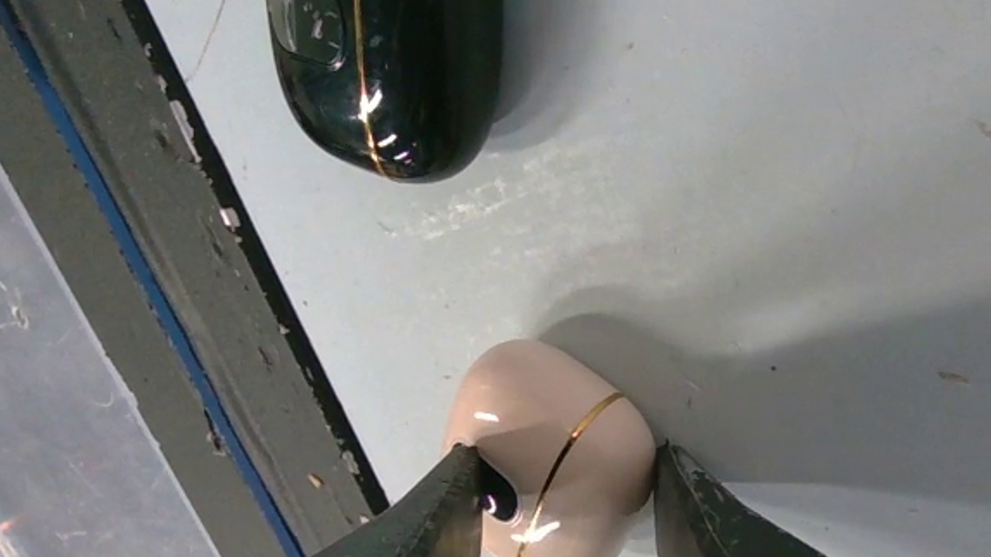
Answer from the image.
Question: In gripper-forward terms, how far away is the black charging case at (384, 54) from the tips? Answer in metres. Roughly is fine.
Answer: 0.03 m

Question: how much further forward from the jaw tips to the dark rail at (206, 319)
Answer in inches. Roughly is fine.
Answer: 3 in

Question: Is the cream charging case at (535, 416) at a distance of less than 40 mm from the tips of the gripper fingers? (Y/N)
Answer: Y

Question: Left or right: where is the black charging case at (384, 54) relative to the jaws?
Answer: Left

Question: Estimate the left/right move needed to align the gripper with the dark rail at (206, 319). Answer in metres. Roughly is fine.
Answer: Left by 0.11 m

